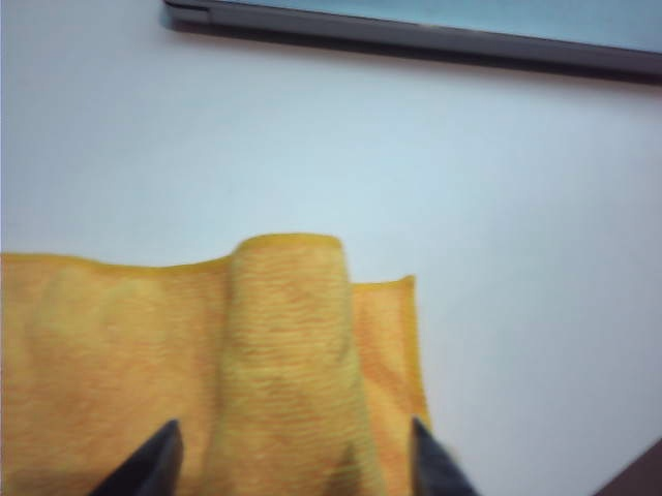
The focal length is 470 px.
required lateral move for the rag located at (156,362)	Left
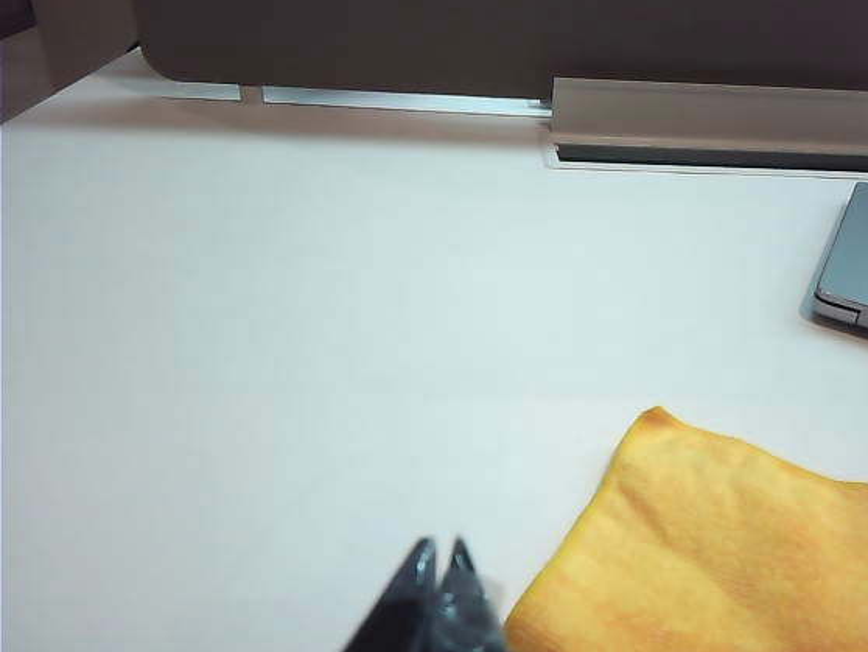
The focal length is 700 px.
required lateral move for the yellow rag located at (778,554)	Right
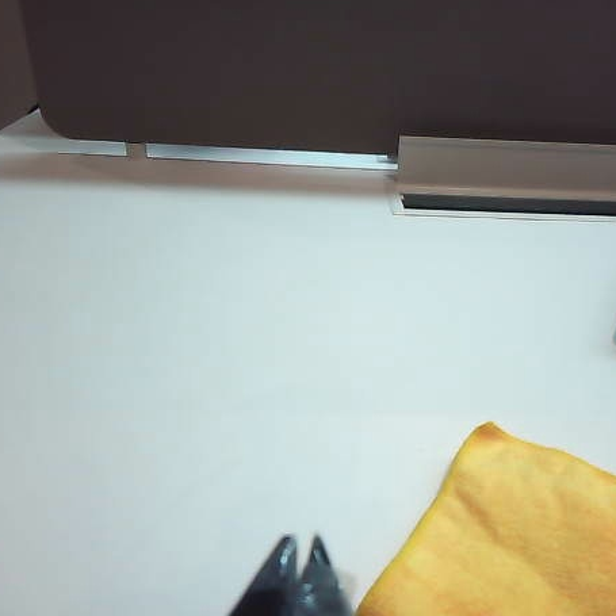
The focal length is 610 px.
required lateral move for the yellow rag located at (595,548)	Right
